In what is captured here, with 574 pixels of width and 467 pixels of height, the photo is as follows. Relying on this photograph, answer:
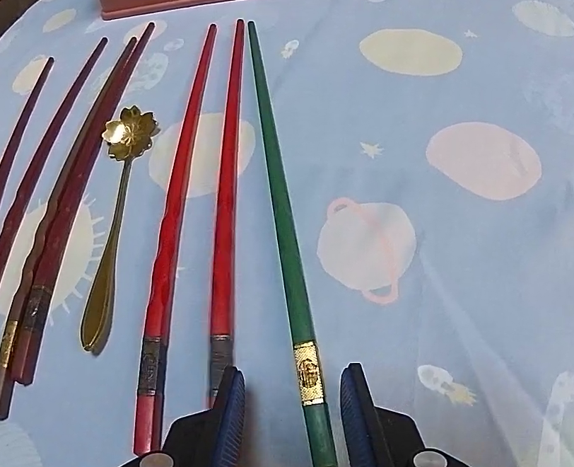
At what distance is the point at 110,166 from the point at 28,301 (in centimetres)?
7.4

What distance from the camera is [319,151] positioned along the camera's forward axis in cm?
17.9

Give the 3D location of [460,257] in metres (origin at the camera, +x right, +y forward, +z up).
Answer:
(0.060, 0.143, -0.007)

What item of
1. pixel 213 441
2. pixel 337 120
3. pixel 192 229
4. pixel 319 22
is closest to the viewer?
pixel 213 441

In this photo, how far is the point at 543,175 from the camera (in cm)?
15.7

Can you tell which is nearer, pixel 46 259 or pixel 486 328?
pixel 486 328

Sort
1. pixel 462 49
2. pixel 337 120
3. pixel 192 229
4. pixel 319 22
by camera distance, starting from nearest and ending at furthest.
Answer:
1. pixel 192 229
2. pixel 337 120
3. pixel 462 49
4. pixel 319 22

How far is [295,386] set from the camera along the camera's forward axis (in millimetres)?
127

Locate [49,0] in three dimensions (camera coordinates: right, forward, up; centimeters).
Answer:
(-24.6, 36.2, 24.9)

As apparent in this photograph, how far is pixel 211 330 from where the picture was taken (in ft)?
0.459

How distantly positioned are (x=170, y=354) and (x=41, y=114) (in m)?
0.187

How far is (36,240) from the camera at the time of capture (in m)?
0.174

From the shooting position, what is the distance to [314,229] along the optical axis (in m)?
0.158

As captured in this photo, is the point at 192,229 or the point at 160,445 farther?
the point at 192,229

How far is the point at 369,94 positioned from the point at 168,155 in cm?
9.6

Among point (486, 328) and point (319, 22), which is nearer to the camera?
point (486, 328)

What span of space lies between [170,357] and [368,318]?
0.066 metres

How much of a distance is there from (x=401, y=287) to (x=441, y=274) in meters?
0.015

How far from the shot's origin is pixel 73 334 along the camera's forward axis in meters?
0.148

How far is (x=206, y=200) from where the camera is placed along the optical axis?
6.82 inches

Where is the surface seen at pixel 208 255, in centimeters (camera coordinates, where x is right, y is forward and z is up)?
(-2.9, 15.9, -0.8)

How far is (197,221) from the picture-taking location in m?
0.168

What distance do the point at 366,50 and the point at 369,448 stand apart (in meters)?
0.198
